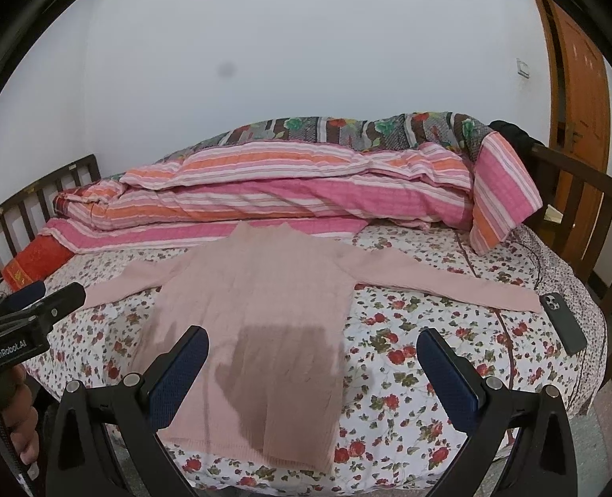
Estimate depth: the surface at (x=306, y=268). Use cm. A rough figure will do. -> 47
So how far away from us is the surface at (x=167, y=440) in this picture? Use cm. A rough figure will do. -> 19
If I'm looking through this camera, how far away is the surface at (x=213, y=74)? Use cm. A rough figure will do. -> 71
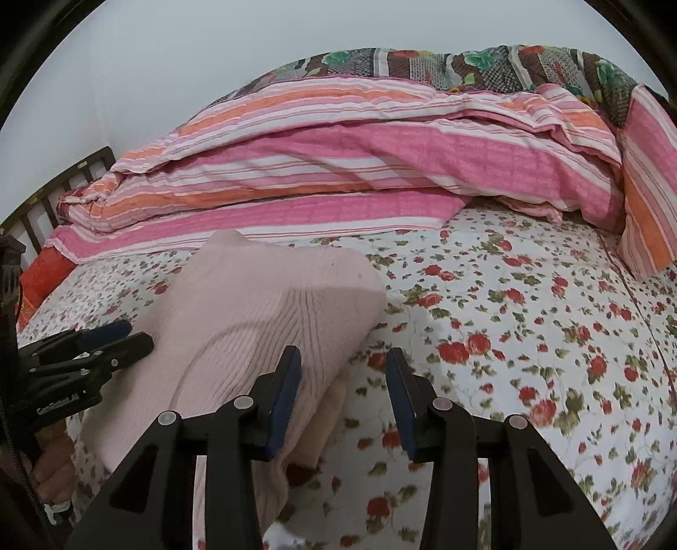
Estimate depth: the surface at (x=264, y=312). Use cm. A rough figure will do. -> 16
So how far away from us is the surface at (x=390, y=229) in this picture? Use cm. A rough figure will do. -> 32
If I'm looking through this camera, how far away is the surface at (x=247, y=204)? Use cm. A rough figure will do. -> 42
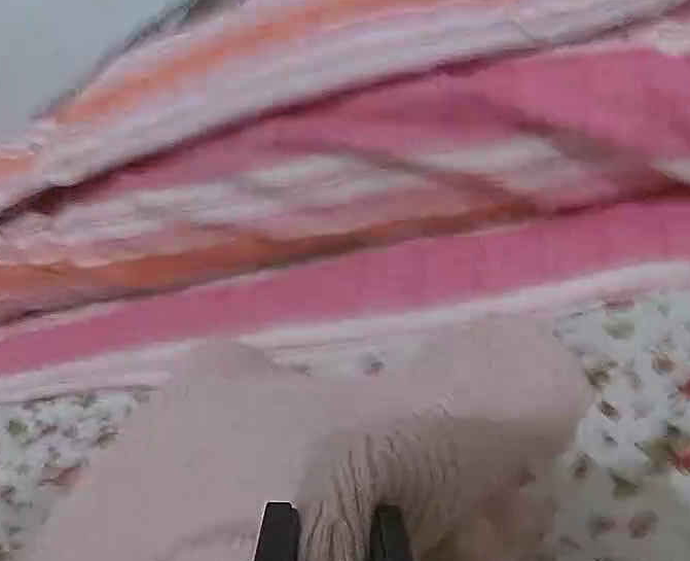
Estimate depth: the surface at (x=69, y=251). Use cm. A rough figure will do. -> 52
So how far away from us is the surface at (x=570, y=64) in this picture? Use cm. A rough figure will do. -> 34
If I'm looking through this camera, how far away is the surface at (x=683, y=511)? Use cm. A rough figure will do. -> 19
